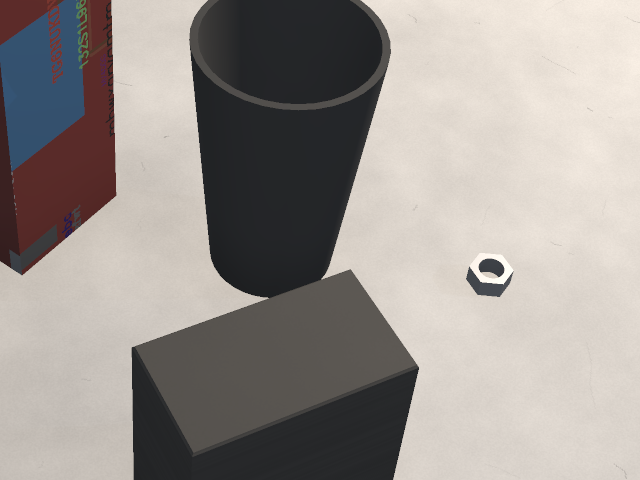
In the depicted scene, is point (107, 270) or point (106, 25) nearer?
point (106, 25)

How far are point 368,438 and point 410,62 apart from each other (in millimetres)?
259

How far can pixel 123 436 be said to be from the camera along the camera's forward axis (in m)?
0.53

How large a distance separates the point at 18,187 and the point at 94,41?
6.2cm

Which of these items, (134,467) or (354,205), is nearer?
(134,467)

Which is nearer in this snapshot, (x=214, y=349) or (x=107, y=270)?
(x=214, y=349)

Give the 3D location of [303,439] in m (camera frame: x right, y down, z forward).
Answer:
(-0.005, 0.063, 0.457)

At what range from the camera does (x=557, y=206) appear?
0.63m

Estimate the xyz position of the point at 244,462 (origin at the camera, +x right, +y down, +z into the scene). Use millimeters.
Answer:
(-24, 69, 449)

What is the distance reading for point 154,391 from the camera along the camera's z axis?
0.45 metres

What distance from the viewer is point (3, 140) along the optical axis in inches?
20.65

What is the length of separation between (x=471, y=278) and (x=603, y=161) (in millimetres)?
103

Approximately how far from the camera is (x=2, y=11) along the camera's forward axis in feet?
1.58

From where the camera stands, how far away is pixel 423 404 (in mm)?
555

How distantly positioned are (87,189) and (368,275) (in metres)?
0.12

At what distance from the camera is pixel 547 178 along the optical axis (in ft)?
2.11

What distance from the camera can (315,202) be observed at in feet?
1.76
